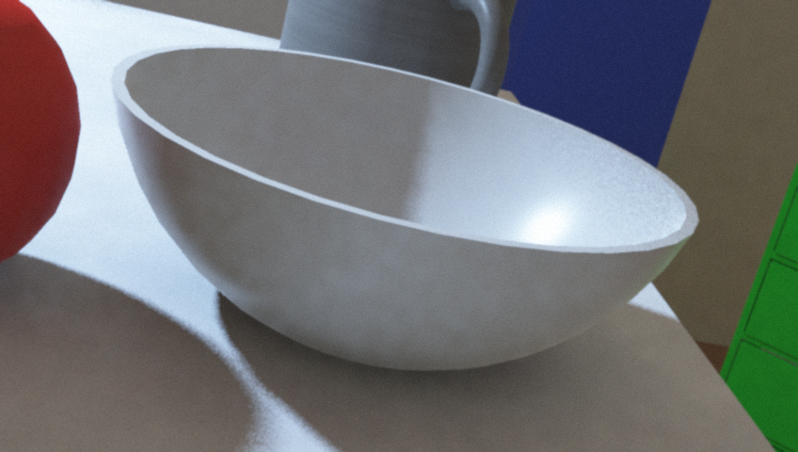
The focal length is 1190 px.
[INFO] the bowl at (399, 171) camera distance: 0.35 m
[INFO] further back: the surface at (491, 234) or the surface at (262, 286): the surface at (491, 234)
[INFO] the surface at (71, 186) camera depth: 0.34 m
[INFO] camera range to the surface at (419, 288): 0.23 m
[INFO] more remote of the surface at (763, 90) and the surface at (165, 210): the surface at (763, 90)
